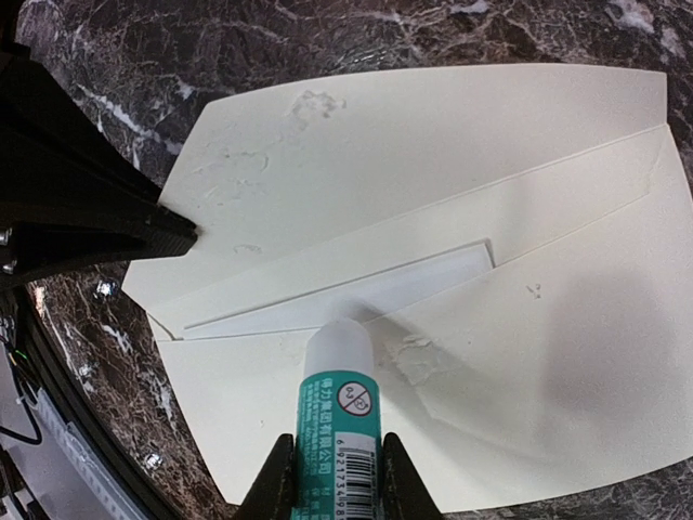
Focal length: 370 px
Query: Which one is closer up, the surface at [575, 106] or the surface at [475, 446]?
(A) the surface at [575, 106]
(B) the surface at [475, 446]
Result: (A) the surface at [575, 106]
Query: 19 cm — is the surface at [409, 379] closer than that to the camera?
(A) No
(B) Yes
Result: (B) Yes
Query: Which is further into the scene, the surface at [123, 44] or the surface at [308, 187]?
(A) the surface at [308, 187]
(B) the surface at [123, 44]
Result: (B) the surface at [123, 44]
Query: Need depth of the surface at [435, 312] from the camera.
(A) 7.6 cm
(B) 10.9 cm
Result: (B) 10.9 cm
